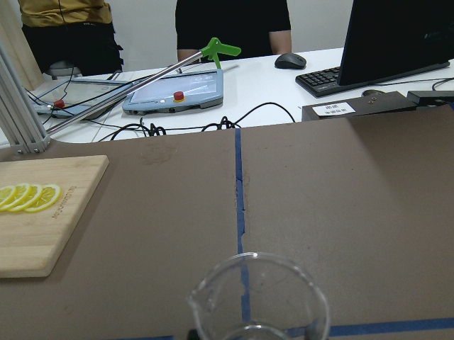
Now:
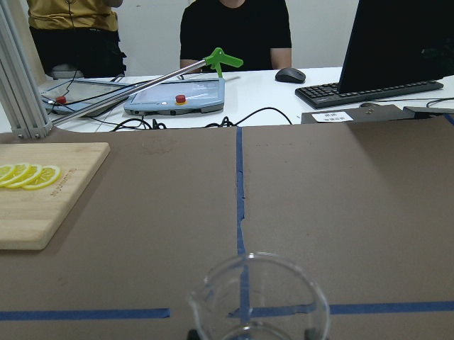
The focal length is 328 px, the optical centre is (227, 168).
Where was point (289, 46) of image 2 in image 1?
[288, 28]
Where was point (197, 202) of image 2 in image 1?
[197, 217]
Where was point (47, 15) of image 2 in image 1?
[39, 13]
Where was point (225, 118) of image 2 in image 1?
[224, 118]
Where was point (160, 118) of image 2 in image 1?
[160, 117]
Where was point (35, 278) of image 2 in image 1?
[42, 307]
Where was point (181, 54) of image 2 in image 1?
[178, 44]
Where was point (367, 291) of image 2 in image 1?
[368, 309]
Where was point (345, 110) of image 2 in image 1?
[347, 101]
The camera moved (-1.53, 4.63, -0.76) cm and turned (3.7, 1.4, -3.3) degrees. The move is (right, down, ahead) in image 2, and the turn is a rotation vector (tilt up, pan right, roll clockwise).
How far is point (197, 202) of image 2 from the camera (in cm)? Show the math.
Same point in image 1: (197, 217)
Lens distortion: small
With the camera's turn undone = (197, 217) rotated by (-3.7, -1.4, 3.3) degrees = (185, 237)
Disparity in y = 237 − 202 = 35 px
Pixels from centre = 237 − 168 = 69 px
Depth = (focal length × move down − pixels from centre × move ahead) ÷ disparity = (328 × 4.63 − 69 × (-0.76)) ÷ 35 = (1518.64 − (-52.44)) ÷ 35 = 1571.08 ÷ 35 = 44.9 cm
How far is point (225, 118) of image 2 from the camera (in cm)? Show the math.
Same point in image 1: (224, 118)
Lens distortion: small
With the camera's turn undone = (224, 118) rotated by (-3.7, -1.4, 3.3) degrees = (218, 139)
Disparity in y = 139 − 118 = 21 px
Pixels from centre = 139 − 168 = -29 px
Depth = (focal length × move down − pixels from centre × move ahead) ÷ disparity = (328 × 4.63 − (-29) × (-0.76)) ÷ 21 = (1518.64 − 22.04) ÷ 21 = 1496.6 ÷ 21 = 71.3 cm
